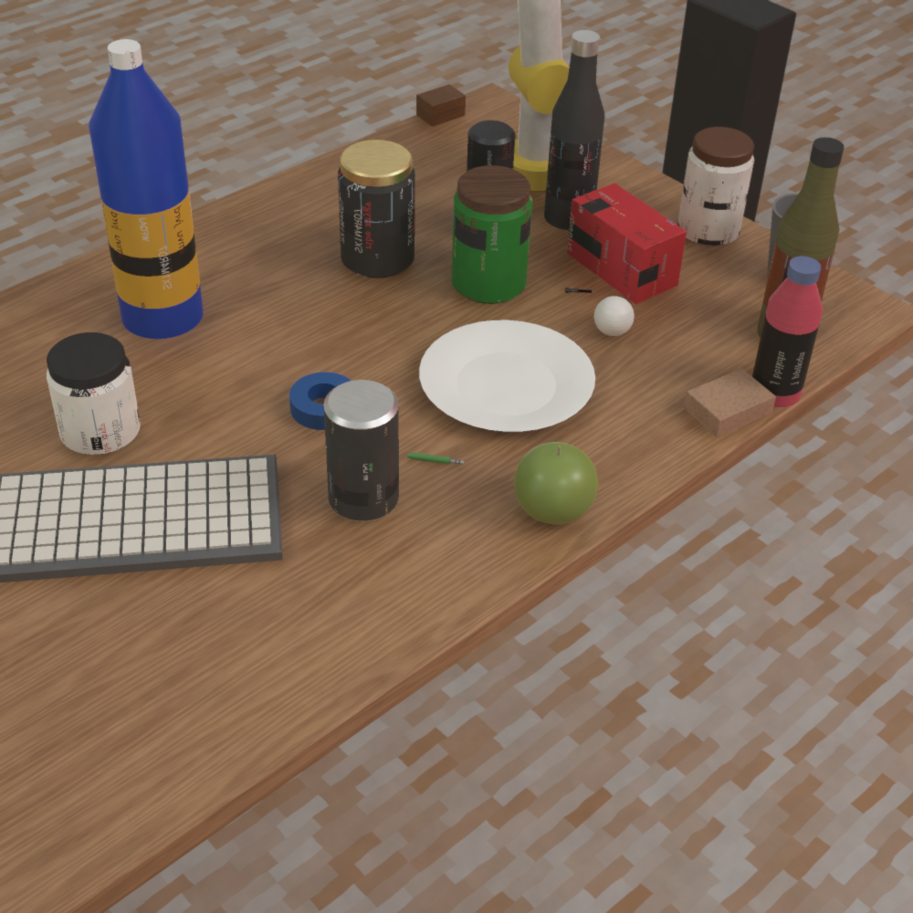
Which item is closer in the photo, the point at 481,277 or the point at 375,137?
the point at 481,277

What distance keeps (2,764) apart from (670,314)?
84.4 centimetres

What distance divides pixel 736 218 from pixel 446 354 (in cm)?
40.8

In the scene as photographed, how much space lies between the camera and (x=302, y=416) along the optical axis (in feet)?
4.51

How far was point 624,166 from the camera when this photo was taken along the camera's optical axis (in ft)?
5.79

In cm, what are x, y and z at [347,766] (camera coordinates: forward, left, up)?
(204.8, 16.1, -45.6)

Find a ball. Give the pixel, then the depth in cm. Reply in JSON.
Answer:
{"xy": [613, 316], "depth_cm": 147.5}

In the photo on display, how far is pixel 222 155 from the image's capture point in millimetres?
3310

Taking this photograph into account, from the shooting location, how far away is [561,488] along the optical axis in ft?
4.08

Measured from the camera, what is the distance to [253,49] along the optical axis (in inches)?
146.23

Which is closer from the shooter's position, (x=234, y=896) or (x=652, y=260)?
(x=652, y=260)

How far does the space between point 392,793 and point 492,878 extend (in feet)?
0.64

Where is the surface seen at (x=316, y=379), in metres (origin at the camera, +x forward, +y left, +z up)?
(1.408, 0.142, 0.078)

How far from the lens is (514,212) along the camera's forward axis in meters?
1.47

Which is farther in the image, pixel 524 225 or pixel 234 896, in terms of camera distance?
pixel 234 896

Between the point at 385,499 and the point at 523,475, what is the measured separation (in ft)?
0.42

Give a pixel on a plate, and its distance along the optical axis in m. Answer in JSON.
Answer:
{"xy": [507, 375], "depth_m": 1.444}

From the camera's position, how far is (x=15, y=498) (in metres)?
1.27

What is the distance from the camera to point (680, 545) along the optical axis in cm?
240.0
